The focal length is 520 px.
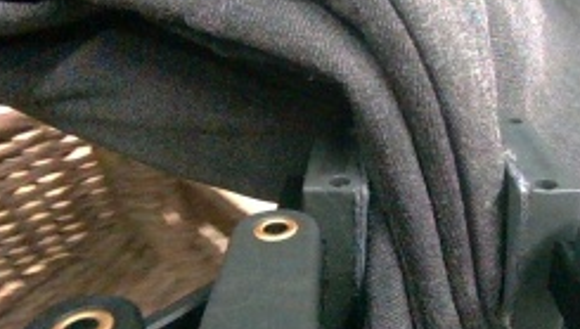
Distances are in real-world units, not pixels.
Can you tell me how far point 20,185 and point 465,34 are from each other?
0.267m

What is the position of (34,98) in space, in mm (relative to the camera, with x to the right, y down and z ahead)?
(-47, -13, 104)

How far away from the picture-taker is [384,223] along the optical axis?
0.084 m

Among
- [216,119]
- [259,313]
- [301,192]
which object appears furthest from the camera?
[216,119]

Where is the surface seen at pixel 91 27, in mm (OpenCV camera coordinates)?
(-37, -26, 101)

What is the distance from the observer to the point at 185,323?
0.073m

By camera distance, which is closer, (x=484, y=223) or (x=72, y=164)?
(x=484, y=223)

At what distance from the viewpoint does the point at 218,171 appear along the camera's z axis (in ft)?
0.351

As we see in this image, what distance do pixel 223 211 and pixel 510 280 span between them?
0.585ft

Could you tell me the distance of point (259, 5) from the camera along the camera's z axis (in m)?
0.080

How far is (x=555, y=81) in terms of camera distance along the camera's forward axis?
120 mm

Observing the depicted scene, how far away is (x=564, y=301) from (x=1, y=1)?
10.4cm

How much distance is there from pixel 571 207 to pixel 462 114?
2.1 cm

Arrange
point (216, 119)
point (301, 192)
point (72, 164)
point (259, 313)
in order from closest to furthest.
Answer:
point (259, 313) → point (301, 192) → point (216, 119) → point (72, 164)

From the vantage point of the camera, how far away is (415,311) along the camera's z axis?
0.271 ft

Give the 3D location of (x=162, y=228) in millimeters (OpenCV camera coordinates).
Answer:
(-71, 36, 310)

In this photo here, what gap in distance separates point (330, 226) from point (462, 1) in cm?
4.3

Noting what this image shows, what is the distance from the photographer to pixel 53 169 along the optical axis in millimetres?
294

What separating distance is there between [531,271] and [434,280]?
0.015 meters

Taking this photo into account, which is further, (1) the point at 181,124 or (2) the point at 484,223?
(1) the point at 181,124

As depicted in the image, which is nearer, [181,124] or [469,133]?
[469,133]

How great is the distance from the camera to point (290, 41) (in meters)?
0.079

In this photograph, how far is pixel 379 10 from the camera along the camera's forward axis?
73mm
